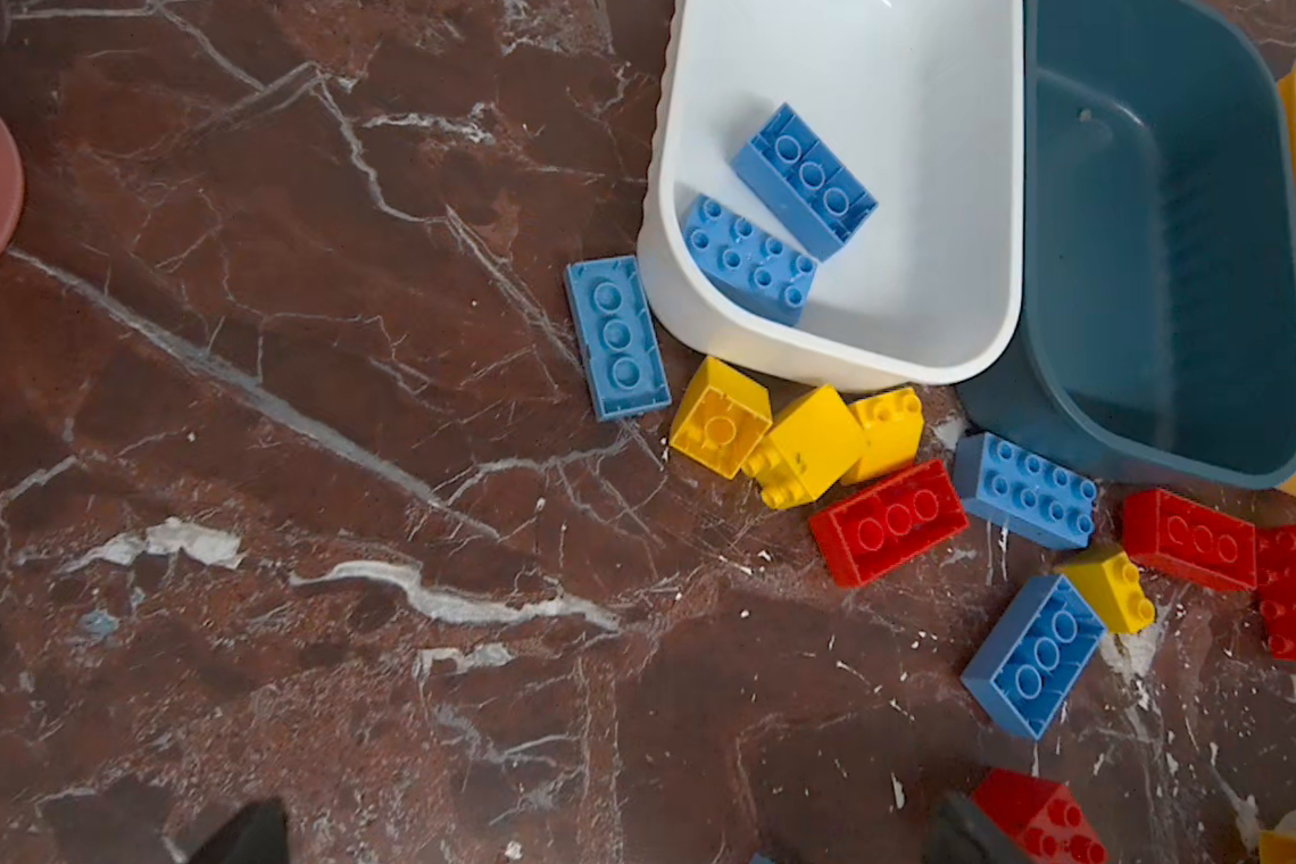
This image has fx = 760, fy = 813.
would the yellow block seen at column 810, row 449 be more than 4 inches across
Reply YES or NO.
NO.

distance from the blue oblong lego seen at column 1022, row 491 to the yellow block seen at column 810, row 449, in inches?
About 4.6 inches.

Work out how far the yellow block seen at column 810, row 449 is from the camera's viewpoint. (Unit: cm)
About 31.6 centimeters.

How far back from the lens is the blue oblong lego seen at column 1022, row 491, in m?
About 0.354 meters.

